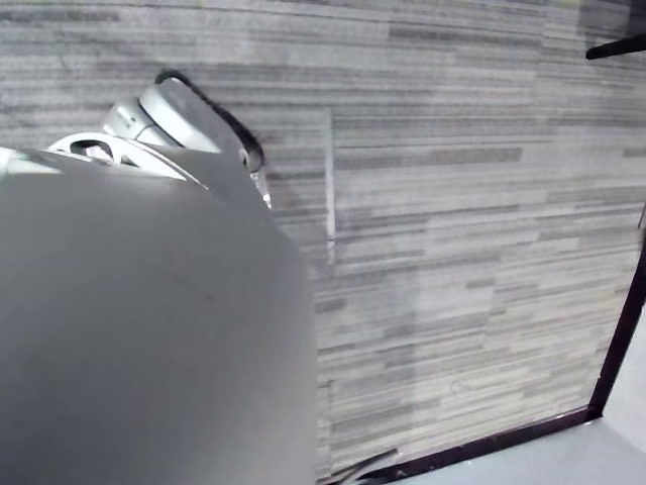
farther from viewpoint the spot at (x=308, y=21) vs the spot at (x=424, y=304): the spot at (x=424, y=304)
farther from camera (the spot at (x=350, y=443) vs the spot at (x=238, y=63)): the spot at (x=350, y=443)
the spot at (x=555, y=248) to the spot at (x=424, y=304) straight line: 412 mm
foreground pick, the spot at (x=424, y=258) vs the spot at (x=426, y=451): the spot at (x=424, y=258)
